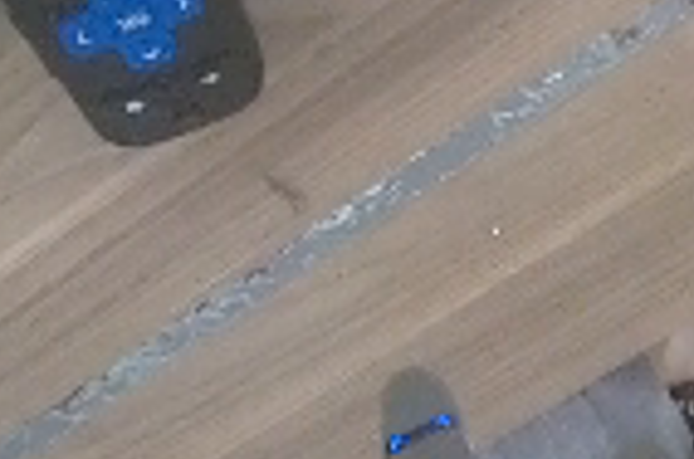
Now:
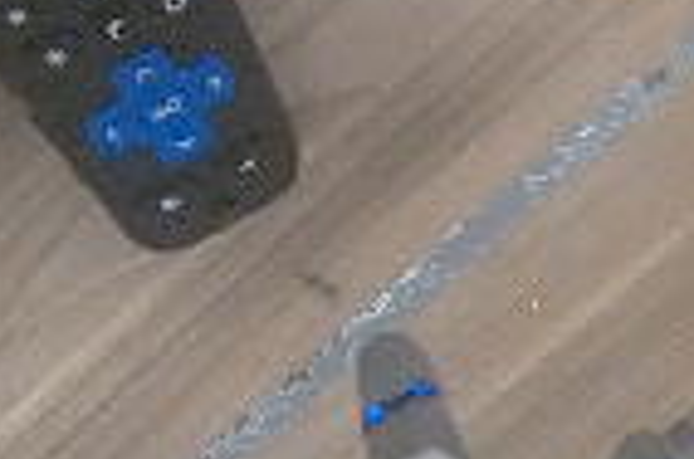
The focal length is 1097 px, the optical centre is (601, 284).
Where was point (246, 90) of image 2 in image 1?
[213, 12]
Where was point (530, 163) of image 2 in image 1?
[496, 100]
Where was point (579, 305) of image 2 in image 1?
[540, 236]
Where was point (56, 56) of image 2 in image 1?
out of view
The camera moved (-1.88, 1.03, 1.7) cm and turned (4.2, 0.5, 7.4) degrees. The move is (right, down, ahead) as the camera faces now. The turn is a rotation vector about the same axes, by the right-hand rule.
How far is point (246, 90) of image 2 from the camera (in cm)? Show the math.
Same point in image 1: (213, 12)
Lens distortion: small, but non-square pixels can throw off triangulation
Depth by eye ≈ 21.5 cm
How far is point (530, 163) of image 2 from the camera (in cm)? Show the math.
Same point in image 1: (496, 100)
Lens distortion: small, but non-square pixels can throw off triangulation
Depth by eye ≈ 32.2 cm
